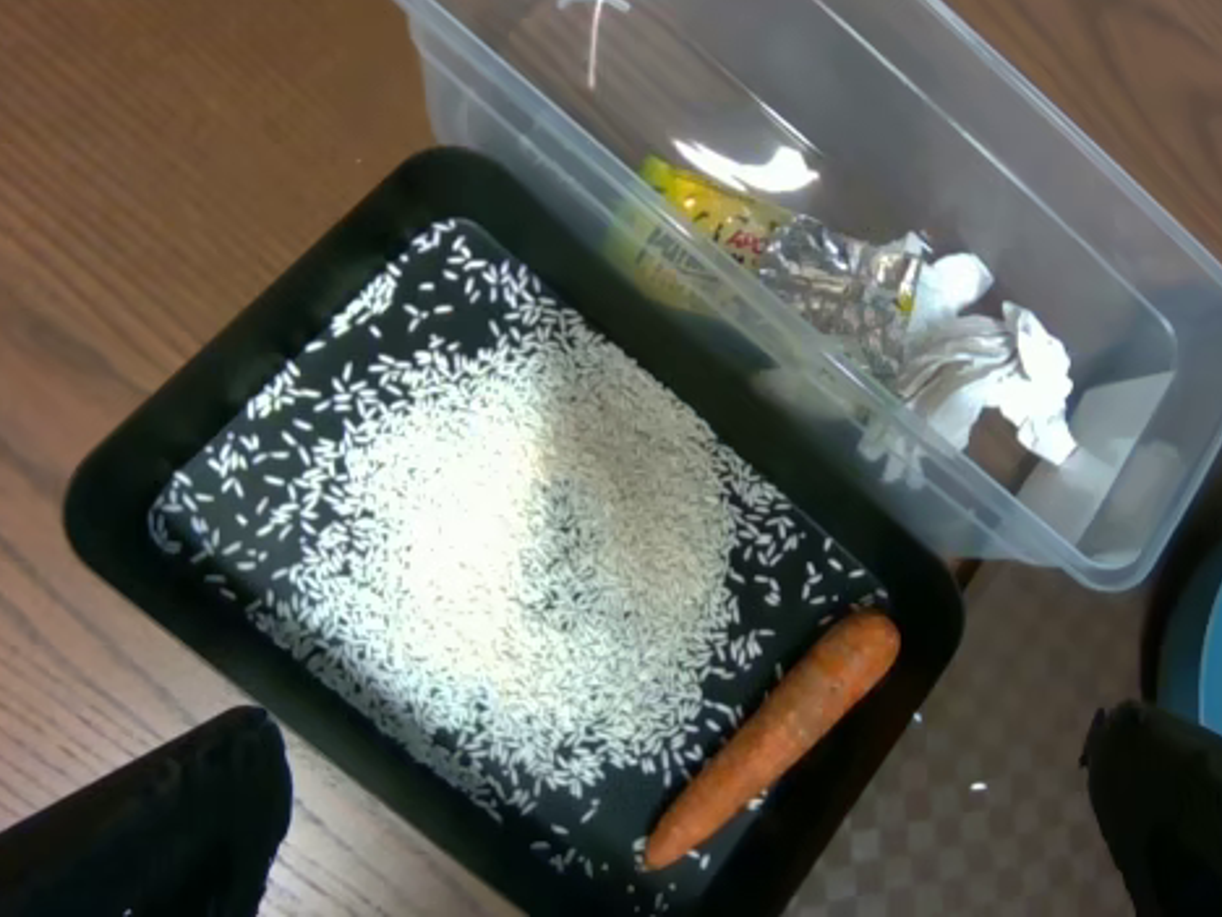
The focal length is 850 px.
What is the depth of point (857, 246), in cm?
33.8
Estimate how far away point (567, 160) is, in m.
0.265
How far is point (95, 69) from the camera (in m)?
0.312
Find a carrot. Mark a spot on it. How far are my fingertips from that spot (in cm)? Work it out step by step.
Where the fingertips would meet: at (673, 748), depth: about 9.5 cm
Carrot: at (836, 672), depth: about 32.1 cm
Ahead = object depth - fingertip depth = 32.1 - 9.5 = 22.6 cm
Right of the fingertips: about 5.9 cm
Down from the fingertips: about 5.1 cm
Total distance = sqrt(ahead^2 + right^2 + down^2) = sqrt(22.6^2 + 5.9^2 + 5.1^2) = 23.9 cm
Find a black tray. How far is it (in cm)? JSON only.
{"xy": [447, 184], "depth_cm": 32.0}
